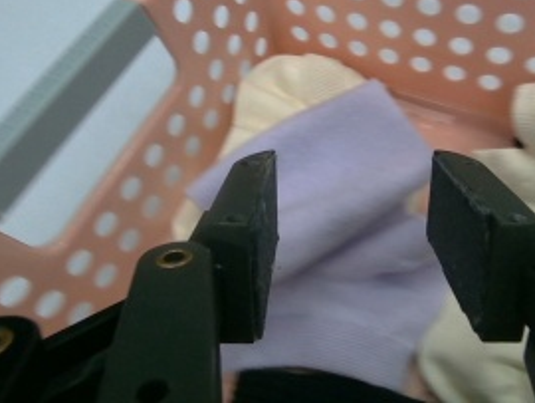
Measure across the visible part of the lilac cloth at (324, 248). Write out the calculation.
Physical size ≈ 9.2 cm
Edge pixels: (299, 115), (349, 375)
Size in pixels = √((349 − 299)² + (375 − 115)²) = 265 px
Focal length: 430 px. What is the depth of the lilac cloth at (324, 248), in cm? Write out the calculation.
Distance from the camera = focal length × physical size ÷ size in pixels = 430 × 9.2 ÷ 265 = 14.9 cm
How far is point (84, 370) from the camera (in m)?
0.06
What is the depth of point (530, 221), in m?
0.07
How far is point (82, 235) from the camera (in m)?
0.14
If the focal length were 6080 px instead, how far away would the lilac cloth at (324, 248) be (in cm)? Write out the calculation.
Distance from the camera = focal length × physical size ÷ size in pixels = 6080 × 9.2 ÷ 265 = 211.1 cm
